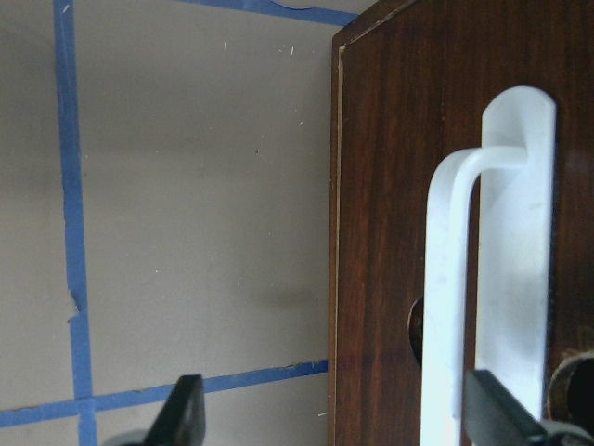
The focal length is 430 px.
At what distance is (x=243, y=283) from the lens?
0.287m

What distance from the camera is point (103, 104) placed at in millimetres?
247

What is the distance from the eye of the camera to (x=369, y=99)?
0.827 feet

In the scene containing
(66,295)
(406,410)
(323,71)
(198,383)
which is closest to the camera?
(198,383)

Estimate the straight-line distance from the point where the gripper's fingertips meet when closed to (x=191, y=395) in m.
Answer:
0.054

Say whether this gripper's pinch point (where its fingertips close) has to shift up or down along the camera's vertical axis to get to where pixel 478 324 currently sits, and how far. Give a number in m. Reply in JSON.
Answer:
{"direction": "up", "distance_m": 0.020}

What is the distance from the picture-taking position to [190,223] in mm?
271

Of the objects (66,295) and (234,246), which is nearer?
(66,295)

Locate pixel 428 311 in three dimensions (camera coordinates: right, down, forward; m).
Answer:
(0.044, 0.032, 0.151)

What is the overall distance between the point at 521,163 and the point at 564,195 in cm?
1.7

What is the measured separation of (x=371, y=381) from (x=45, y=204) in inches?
8.44

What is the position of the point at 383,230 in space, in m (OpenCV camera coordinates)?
(0.046, 0.006, 0.241)

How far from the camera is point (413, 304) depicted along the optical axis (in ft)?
0.715

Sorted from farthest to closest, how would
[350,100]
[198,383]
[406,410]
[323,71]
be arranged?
[323,71]
[350,100]
[406,410]
[198,383]

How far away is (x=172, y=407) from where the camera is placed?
0.122 m

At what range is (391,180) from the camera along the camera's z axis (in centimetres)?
23.4

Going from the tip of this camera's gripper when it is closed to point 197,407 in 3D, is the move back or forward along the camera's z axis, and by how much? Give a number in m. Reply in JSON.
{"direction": "back", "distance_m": 0.023}

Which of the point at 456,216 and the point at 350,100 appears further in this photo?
the point at 350,100

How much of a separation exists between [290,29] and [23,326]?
243 mm

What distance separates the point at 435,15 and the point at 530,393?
0.531ft

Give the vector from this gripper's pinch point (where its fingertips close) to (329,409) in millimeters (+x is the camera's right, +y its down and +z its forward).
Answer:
(9, 79, 155)

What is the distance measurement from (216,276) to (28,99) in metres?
0.146

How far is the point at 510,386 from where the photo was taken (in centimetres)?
15.1

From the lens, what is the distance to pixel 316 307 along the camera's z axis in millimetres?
309

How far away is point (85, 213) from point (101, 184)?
0.062ft

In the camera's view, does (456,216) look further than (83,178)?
No

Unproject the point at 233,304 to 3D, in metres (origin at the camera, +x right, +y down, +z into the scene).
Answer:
(-0.046, 0.056, 0.286)
